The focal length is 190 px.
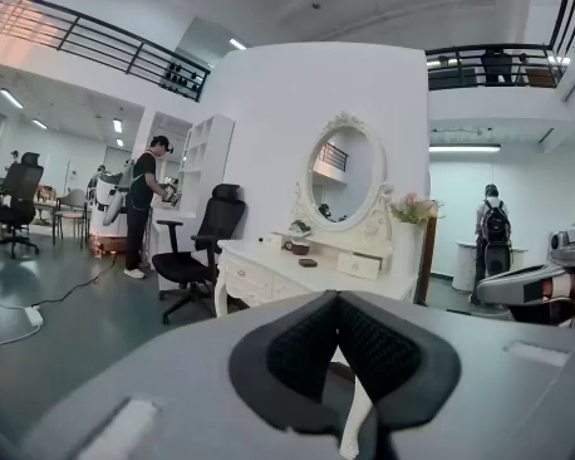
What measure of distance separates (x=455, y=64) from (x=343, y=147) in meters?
2.611

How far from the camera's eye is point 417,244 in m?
0.697

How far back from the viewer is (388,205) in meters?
0.830

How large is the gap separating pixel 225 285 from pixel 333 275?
69.2 centimetres

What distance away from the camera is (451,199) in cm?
238.7

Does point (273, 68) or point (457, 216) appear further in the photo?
point (457, 216)

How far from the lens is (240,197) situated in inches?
69.97

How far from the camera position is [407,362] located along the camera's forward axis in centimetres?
5.7

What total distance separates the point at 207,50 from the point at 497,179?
632.7 centimetres

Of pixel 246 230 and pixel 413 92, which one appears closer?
pixel 413 92

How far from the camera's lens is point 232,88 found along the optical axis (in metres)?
2.081

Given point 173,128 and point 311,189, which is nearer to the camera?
point 311,189

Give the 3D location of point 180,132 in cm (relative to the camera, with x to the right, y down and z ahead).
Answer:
(-219.7, -180.4, 334.5)

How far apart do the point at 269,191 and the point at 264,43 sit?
4.206 metres

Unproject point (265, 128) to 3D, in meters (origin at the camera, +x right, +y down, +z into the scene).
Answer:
(-0.222, -0.871, 1.536)

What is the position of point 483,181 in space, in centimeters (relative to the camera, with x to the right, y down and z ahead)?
(316.3, -69.1, 198.4)

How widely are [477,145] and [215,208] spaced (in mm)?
3976

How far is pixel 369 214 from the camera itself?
2.923ft

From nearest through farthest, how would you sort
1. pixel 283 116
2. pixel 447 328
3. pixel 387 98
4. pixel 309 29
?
pixel 447 328 < pixel 387 98 < pixel 283 116 < pixel 309 29

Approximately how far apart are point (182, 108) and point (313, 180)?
309.1 centimetres

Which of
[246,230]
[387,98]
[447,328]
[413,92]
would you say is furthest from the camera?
[246,230]

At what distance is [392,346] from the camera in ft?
0.218

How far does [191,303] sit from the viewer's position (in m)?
1.775
